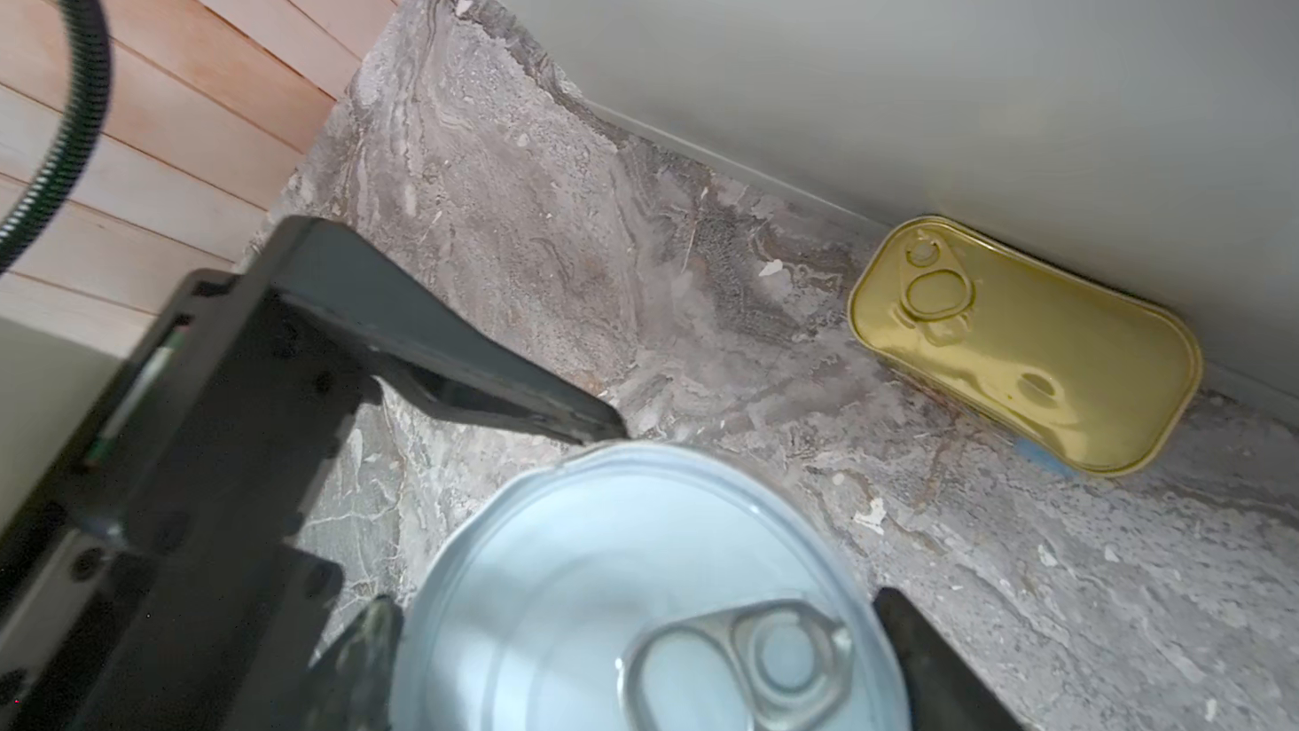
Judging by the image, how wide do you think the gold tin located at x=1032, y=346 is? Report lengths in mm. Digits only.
54
